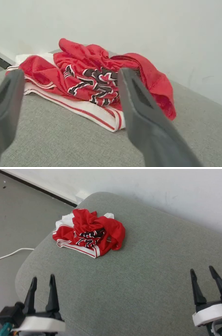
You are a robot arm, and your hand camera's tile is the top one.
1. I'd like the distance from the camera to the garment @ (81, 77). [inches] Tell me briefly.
It's about 14.3 inches away.
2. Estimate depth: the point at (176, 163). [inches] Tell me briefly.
Roughly 2.8 inches from the viewpoint.
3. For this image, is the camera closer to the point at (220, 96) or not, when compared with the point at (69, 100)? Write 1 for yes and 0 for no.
0
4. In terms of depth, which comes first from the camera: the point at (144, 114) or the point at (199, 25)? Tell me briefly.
It's the point at (144, 114).
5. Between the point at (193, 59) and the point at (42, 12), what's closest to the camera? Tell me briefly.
That would be the point at (193, 59).
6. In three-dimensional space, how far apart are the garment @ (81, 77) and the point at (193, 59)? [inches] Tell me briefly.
About 16.7 inches.
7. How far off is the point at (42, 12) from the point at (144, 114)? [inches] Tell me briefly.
33.3 inches or so.
